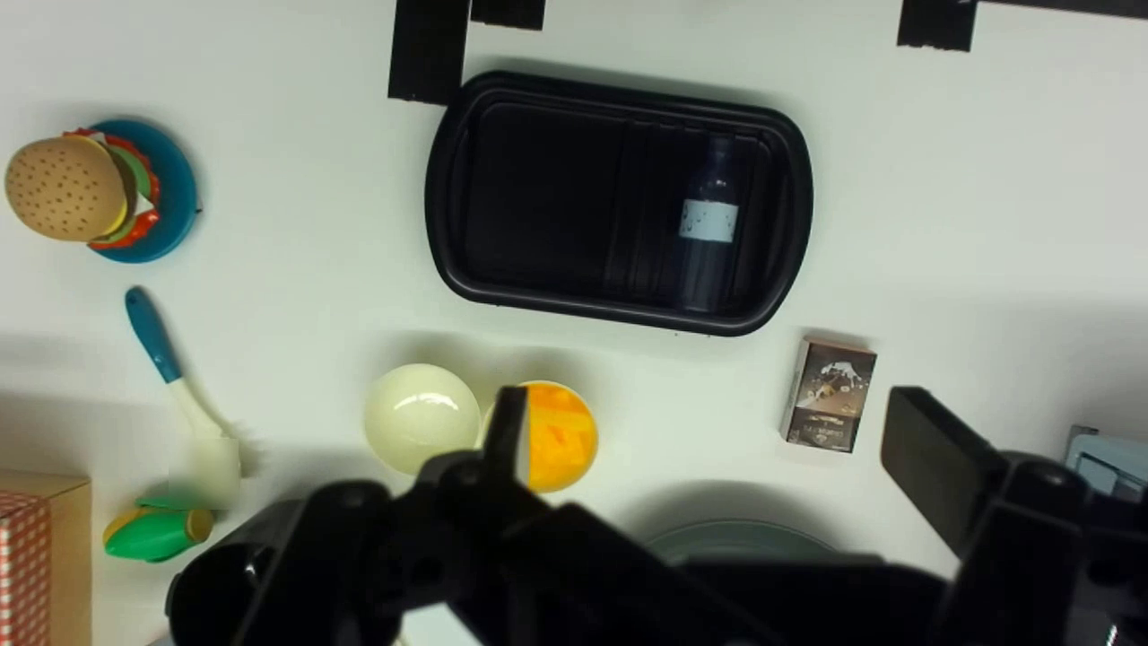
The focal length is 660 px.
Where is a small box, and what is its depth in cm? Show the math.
Pixel: (830, 396)
Opposite edges: (816, 448), (840, 344)
Apparent size = sqrt((840 - 816)^2 + (448 - 344)^2) = 107 px
Real size: about 7.8 cm
Depth = focal length * real size / apparent size = 660 * 7.8 / 107 = 48.1 cm
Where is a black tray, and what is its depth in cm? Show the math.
Pixel: (538, 202)
Opposite edges: (426, 177), (809, 231)
Apparent size = sqrt((809 - 426)^2 + (231 - 177)^2) = 387 px
Real size: about 26.0 cm
Depth = focal length * real size / apparent size = 660 * 26.0 / 387 = 44.3 cm
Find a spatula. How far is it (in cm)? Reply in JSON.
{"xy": [180, 387], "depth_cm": 49.7}
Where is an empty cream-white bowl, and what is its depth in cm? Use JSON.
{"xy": [421, 416], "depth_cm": 48.4}
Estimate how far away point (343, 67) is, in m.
0.462
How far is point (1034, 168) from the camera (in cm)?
45.7
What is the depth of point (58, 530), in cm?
48.8
